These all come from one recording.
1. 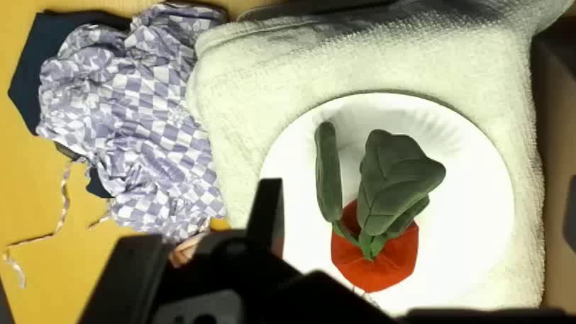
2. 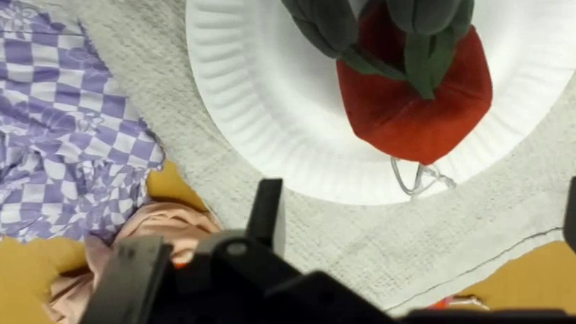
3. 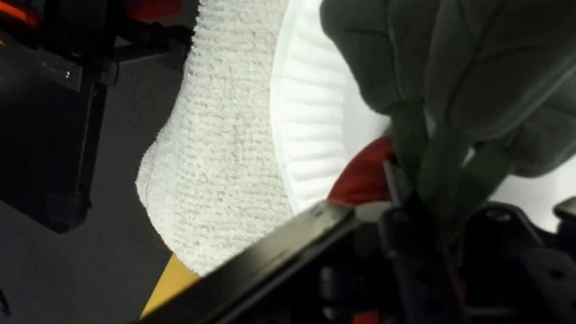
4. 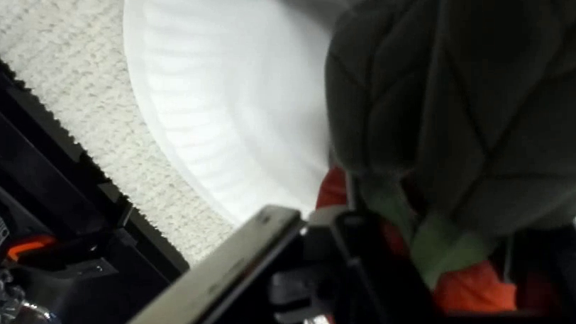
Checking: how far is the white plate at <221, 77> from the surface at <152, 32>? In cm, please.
approximately 2.9 cm
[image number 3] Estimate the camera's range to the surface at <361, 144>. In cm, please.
approximately 22.4 cm
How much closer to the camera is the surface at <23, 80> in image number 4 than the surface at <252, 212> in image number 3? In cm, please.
4.7 cm
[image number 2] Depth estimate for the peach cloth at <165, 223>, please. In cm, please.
approximately 51.6 cm
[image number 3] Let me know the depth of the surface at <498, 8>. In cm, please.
approximately 11.8 cm
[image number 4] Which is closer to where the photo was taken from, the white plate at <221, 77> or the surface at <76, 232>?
the white plate at <221, 77>
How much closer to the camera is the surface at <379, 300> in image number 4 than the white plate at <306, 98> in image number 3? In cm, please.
13.3 cm
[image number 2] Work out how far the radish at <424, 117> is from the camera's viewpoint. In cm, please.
approximately 22.4 cm
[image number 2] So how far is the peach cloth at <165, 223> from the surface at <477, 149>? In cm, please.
approximately 31.0 cm
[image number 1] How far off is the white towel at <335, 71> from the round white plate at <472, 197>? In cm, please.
approximately 16.6 cm
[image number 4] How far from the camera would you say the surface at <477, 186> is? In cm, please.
approximately 9.9 cm
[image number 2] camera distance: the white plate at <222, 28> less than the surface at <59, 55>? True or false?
true
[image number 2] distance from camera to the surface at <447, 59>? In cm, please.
approximately 19.9 cm
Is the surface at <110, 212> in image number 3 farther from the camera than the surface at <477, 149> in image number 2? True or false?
true
